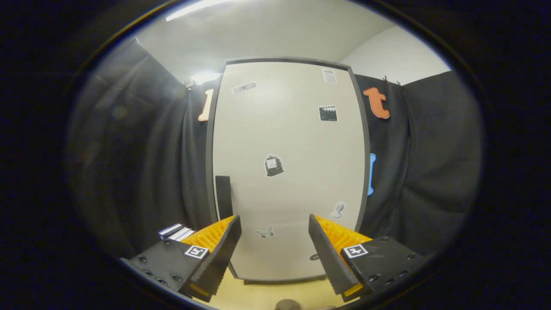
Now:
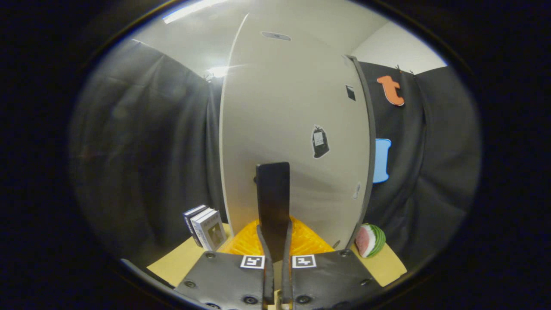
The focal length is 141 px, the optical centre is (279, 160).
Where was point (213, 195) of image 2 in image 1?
[189, 213]
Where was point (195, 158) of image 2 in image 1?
[169, 170]
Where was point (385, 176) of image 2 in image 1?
[371, 190]
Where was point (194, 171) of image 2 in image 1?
[168, 184]
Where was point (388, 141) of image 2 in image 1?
[373, 155]
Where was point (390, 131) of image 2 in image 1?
[374, 145]
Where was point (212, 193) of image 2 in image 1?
[188, 211]
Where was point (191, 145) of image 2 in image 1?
[166, 156]
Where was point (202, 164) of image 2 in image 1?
[177, 177]
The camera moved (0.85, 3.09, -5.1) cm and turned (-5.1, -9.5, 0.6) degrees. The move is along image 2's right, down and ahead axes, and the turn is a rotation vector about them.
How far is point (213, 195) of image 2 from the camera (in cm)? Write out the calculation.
Match in image 1: (189, 213)
Lens distortion: too large to triangulate
Depth ≈ 96.7 cm
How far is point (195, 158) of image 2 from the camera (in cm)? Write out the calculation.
Match in image 1: (169, 170)
Lens distortion: too large to triangulate
Depth ≈ 89.0 cm
